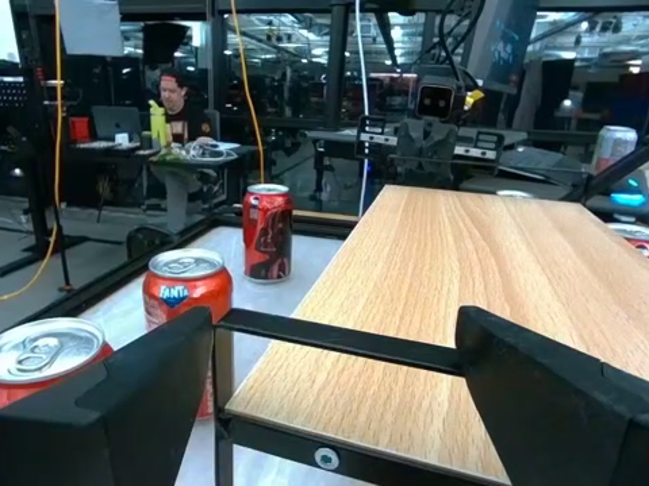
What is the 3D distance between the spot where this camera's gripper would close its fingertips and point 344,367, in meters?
0.057

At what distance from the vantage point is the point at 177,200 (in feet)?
8.210

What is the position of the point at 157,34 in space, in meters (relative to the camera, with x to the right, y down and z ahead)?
(-1.222, -1.525, 3.109)

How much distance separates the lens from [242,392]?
0.143 metres

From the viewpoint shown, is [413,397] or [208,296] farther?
[208,296]

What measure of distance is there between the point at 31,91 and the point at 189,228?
77.48 inches

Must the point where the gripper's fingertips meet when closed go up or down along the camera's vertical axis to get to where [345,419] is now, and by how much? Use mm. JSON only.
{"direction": "down", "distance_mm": 35}

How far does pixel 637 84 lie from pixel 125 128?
3833 millimetres

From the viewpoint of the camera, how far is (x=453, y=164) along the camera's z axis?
557 millimetres

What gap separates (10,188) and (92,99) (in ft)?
5.358

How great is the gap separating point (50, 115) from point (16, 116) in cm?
15.8

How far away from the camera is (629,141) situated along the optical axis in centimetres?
111.9

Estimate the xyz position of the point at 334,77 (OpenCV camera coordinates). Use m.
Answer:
(0.027, -0.485, 1.291)

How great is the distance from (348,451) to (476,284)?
0.142m

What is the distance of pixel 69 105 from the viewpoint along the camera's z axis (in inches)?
95.00

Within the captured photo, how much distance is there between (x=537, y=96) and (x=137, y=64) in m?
3.089

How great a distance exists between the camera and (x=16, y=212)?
3.375 m

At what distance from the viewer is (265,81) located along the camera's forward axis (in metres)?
3.338

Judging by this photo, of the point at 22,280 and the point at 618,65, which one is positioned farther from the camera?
the point at 618,65

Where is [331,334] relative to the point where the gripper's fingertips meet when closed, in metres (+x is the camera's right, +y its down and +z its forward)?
(0.000, 0.005, 0.010)

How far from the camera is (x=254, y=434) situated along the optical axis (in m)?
0.134

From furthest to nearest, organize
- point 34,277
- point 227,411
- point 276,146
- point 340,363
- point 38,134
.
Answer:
point 276,146 → point 34,277 → point 38,134 → point 340,363 → point 227,411

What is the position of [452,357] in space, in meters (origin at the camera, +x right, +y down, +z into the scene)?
(0.032, 0.029, 0.113)

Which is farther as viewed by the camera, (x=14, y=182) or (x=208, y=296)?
(x=14, y=182)

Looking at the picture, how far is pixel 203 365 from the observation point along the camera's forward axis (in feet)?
0.312

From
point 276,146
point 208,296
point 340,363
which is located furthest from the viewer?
point 276,146

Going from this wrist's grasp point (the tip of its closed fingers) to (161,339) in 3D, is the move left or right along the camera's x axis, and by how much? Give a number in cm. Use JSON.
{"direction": "left", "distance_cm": 3.4}
